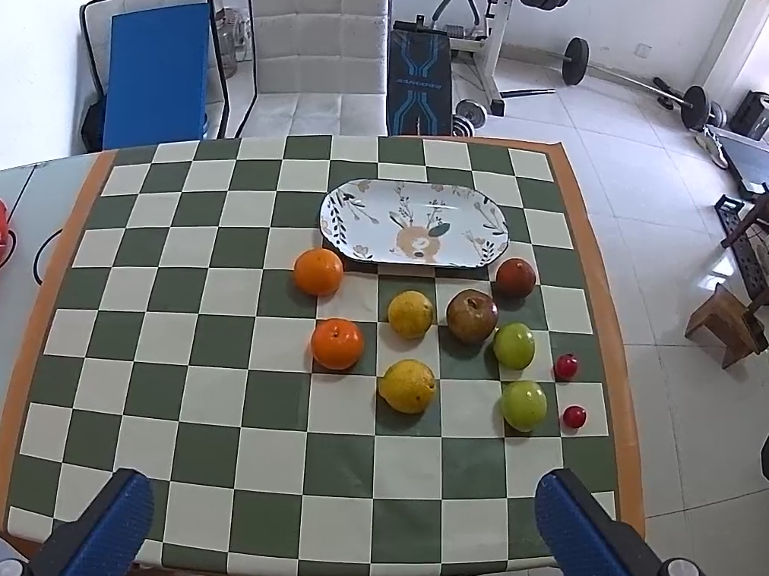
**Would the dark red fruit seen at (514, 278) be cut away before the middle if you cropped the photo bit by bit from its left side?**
No.

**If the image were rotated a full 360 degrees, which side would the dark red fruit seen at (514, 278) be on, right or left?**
Right.

